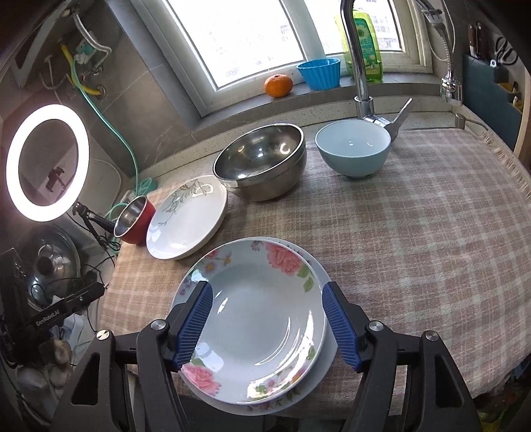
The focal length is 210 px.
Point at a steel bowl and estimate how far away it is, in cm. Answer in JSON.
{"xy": [262, 164], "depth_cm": 32.9}
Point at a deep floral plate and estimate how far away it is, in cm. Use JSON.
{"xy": [262, 336], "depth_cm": 19.5}
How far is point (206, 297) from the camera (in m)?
0.101
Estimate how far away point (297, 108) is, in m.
0.448
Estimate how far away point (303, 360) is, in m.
0.148
